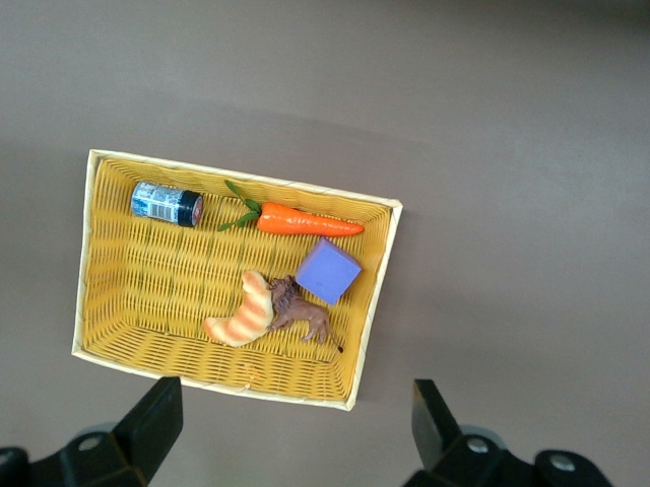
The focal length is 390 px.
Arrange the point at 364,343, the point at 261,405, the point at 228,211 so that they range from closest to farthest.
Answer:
the point at 364,343
the point at 228,211
the point at 261,405

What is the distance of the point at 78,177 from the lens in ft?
1.80

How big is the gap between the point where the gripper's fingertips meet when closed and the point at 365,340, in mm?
362

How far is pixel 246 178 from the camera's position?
0.48m

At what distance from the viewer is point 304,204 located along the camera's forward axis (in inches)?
20.73

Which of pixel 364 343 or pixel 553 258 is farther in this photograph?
pixel 553 258

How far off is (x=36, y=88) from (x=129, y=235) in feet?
0.77

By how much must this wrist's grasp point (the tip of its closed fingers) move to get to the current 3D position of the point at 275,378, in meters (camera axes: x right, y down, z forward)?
(-0.062, 0.127, 0.384)

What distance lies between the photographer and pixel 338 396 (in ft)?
1.75

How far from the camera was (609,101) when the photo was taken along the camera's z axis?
0.54m

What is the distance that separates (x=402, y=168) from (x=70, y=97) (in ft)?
1.53

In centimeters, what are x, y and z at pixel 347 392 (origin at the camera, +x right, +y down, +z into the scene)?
(2.7, 19.8, 52.7)

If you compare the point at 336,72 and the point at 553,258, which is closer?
the point at 336,72

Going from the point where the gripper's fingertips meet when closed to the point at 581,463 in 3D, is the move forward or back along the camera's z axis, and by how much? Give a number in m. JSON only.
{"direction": "back", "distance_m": 0.070}

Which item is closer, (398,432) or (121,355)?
(121,355)

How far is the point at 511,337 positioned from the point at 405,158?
1.018 feet

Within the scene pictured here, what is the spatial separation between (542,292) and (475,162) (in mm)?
218

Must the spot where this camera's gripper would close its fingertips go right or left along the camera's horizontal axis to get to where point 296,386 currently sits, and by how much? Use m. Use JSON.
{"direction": "left", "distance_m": 0.033}

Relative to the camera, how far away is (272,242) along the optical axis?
0.56 m

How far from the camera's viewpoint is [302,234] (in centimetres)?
55.7

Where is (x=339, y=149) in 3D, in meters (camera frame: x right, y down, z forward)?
(0.017, -0.133, 0.545)

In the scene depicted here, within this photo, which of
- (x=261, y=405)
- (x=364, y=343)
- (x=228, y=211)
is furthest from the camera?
(x=261, y=405)

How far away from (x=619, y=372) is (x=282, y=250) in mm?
545

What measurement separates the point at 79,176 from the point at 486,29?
596mm

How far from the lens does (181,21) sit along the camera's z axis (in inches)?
20.45

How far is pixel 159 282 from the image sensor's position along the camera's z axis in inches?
22.33

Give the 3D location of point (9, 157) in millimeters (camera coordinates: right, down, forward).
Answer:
(-445, -123, 545)
